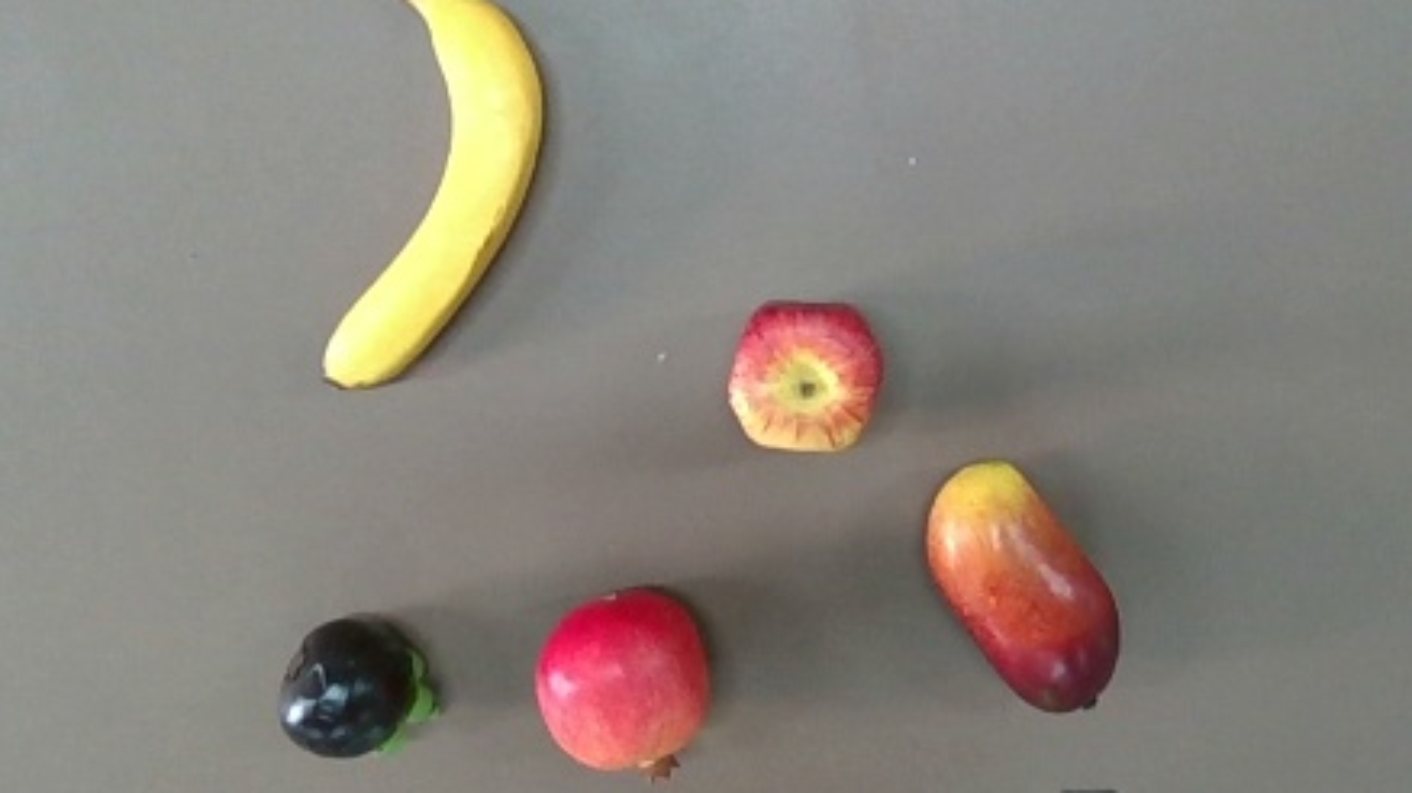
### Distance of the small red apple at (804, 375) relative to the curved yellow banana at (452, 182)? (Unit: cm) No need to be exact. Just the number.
17

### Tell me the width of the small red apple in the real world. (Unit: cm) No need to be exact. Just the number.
6

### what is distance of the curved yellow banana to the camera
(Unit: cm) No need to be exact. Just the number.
53

